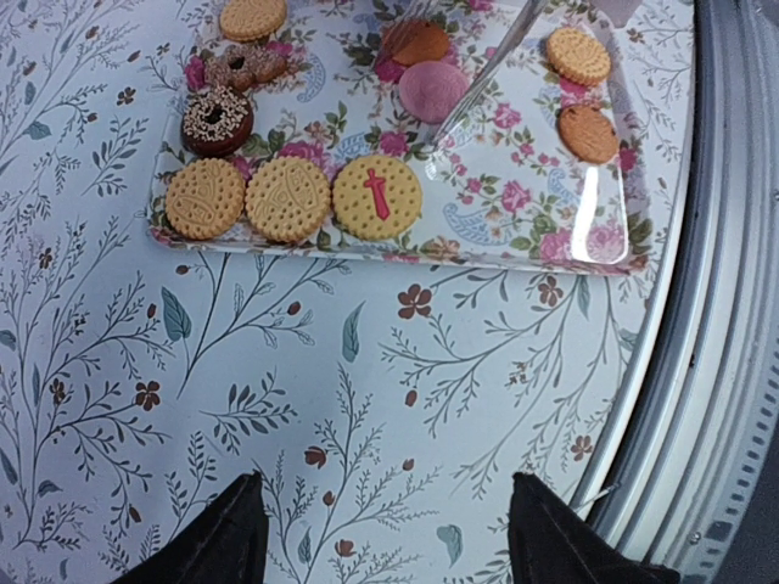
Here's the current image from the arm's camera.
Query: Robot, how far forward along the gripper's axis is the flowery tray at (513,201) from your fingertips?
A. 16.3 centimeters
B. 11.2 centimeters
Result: A. 16.3 centimeters
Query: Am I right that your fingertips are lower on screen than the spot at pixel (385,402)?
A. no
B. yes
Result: B. yes
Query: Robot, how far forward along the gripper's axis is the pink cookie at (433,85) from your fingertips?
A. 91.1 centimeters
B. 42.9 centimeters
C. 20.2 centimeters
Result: C. 20.2 centimeters
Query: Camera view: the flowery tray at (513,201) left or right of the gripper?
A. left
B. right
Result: B. right
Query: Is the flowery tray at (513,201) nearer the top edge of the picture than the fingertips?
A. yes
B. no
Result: A. yes
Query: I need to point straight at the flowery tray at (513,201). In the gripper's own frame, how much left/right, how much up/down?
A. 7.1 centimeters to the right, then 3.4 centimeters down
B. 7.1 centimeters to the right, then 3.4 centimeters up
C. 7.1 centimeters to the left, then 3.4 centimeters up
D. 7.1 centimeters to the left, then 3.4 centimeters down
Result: B. 7.1 centimeters to the right, then 3.4 centimeters up
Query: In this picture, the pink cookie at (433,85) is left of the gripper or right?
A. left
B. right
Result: B. right
